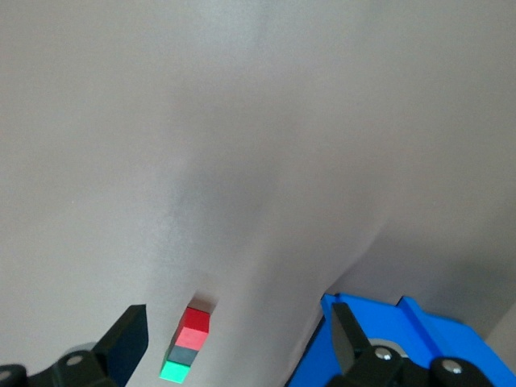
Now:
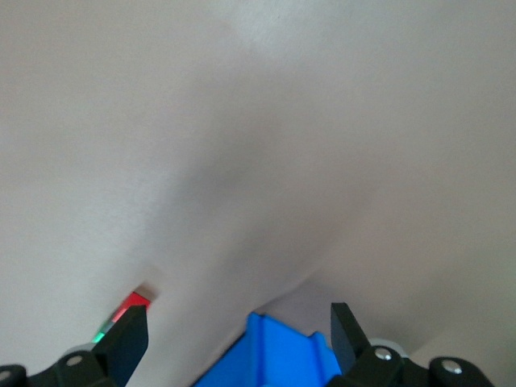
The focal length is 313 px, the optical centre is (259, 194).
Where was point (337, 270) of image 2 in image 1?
[409, 217]
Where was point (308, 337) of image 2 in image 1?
[395, 305]
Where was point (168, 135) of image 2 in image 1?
[173, 113]
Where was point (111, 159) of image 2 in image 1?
[120, 161]
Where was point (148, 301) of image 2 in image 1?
[207, 313]
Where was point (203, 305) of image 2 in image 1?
[268, 301]
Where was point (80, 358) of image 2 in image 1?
on the gripper
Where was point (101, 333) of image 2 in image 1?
[168, 362]
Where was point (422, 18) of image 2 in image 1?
out of view
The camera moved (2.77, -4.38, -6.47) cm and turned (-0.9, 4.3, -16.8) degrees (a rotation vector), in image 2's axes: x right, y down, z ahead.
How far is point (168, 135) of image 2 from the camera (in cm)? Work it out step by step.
In image 1: (173, 113)
Lens distortion: small
Corrected for the turn = (173, 113) rotated by (0.9, -4.3, 16.8) degrees = (176, 81)
Shift in y = 81 - 135 = -54 px
Pixels from centre = 81 - 194 = -113 px
Depth = (focal length * move down - pixels from centre * move ahead) / shift = (313 * (-4.38) - (-113) * (-6.47)) / (-54) = (-1370.94 - 731.11) / (-54) = -2102.05 / (-54) = 38.9 cm
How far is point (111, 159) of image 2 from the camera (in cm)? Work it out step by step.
In image 1: (120, 161)
Lens distortion: small
Corrected for the turn = (120, 161) rotated by (0.9, -4.3, 16.8) degrees = (108, 111)
Shift in y = 111 - 159 = -48 px
Pixels from centre = 111 - 194 = -83 px
Depth = (focal length * move down - pixels from centre * move ahead) / shift = (313 * (-4.38) - (-83) * (-6.47)) / (-48) = (-1370.94 - 537.01) / (-48) = -1907.95 / (-48) = 39.7 cm
